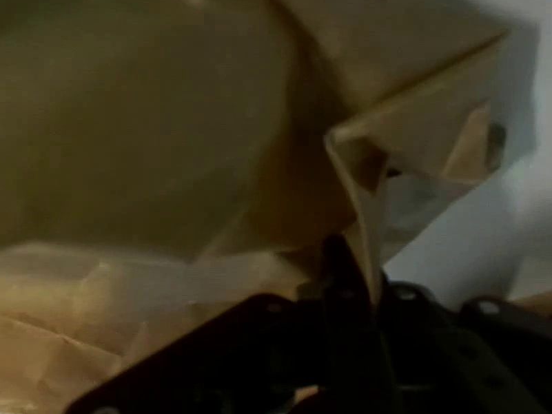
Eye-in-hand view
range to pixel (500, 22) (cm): 13.8
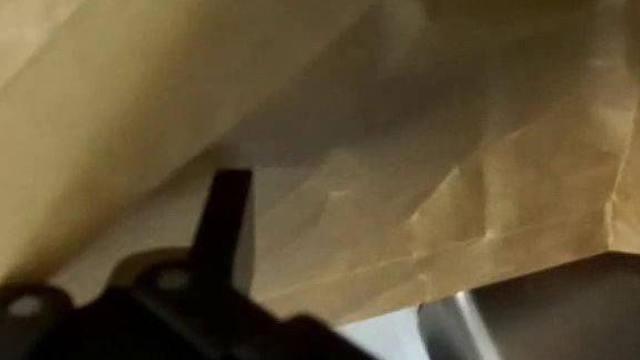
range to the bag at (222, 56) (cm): 15.0
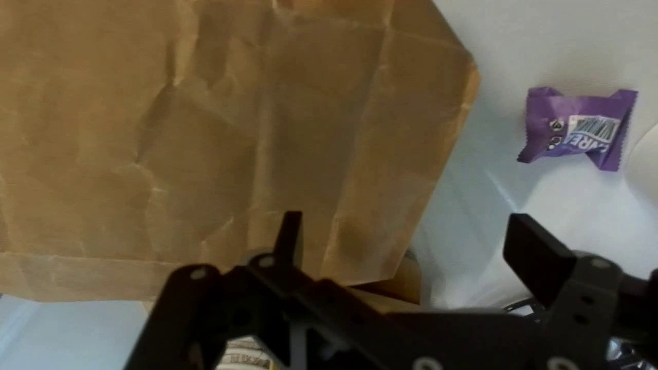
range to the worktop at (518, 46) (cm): 20.9
